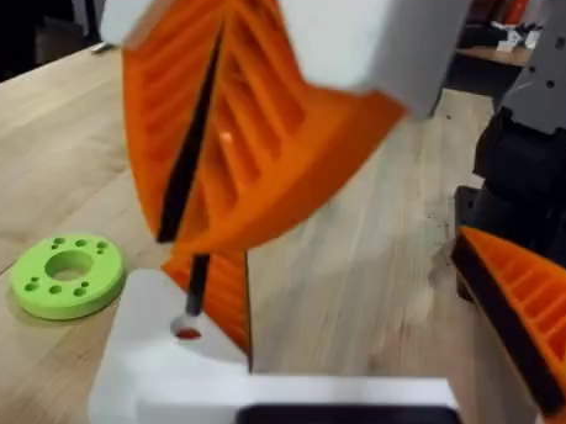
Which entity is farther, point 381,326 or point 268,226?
point 381,326

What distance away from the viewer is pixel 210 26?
95 millimetres

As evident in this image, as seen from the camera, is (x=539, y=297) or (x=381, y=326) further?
(x=381, y=326)

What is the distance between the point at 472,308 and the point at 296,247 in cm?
16.7

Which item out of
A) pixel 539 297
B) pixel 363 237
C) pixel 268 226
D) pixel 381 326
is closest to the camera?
pixel 268 226

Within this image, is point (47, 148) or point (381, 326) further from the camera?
point (47, 148)

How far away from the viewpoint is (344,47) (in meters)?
0.064

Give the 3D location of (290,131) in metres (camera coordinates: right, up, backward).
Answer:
(0.001, 0.014, -0.076)

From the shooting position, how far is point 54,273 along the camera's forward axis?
0.372m

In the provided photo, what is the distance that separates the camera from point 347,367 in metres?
0.345

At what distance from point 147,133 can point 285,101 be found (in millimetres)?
38

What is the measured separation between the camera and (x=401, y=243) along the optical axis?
0.478 m

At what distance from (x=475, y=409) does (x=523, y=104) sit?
0.776 feet

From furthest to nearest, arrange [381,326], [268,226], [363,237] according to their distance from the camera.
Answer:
[363,237] > [381,326] > [268,226]

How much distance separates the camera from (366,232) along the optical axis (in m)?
0.485

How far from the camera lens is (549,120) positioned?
0.366 meters

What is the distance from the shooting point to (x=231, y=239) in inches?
3.39

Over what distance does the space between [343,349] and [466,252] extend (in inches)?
9.46

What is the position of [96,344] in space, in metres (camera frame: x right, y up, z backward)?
(-0.141, -0.100, -0.329)

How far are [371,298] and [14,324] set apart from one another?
0.296 m

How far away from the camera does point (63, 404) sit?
0.945 ft

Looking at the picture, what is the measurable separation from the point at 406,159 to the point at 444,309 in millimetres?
280

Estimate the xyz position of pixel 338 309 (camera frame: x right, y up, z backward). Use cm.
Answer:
(4.7, -8.4, -39.1)
